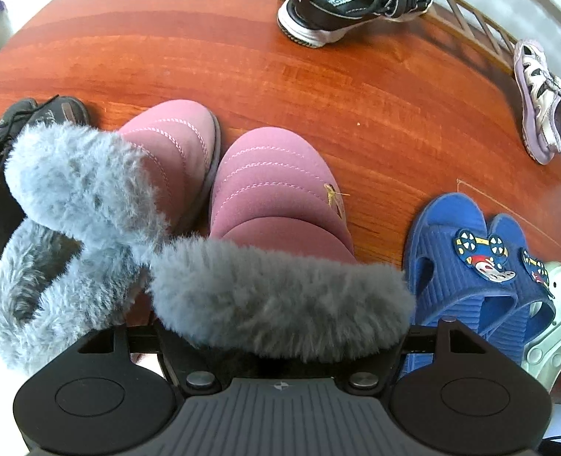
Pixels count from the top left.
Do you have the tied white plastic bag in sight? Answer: No.
